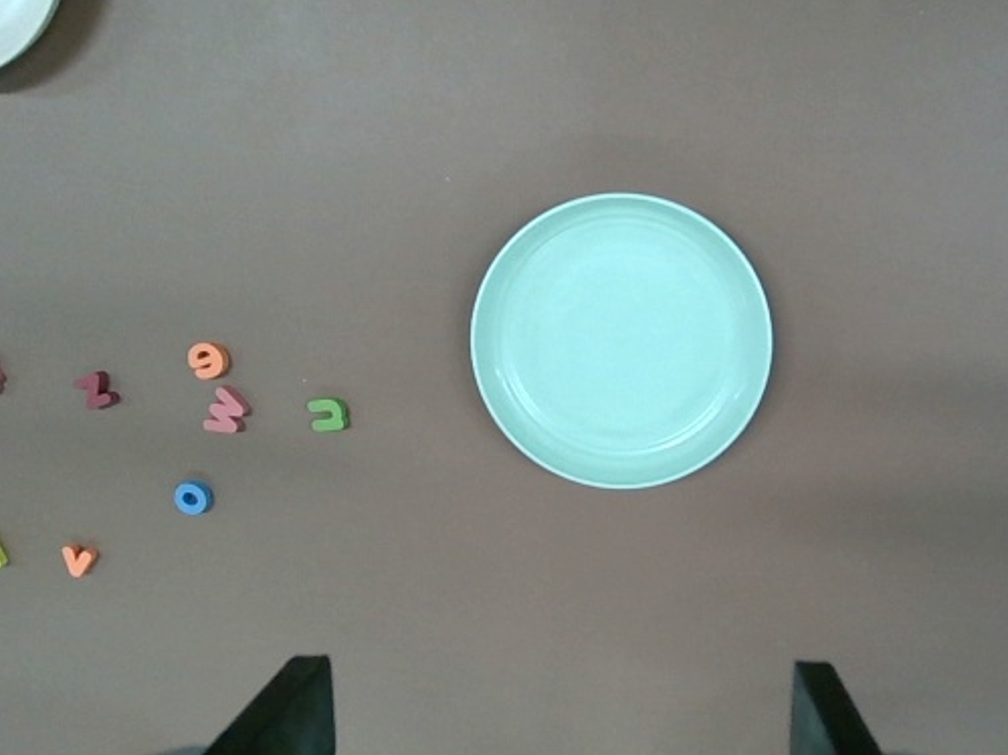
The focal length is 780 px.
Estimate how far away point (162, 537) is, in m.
0.60
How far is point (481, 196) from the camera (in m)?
0.52
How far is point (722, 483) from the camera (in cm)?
56.2
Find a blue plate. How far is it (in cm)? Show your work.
Location: (623, 330)
Edges: (471, 341), (770, 341)
Size in pixels = 770 - 471 = 299 px
Physical size: about 19.8 cm
Depth = focal length * physical size / size in pixels = 780 * 19.8 / 299 = 51.7 cm
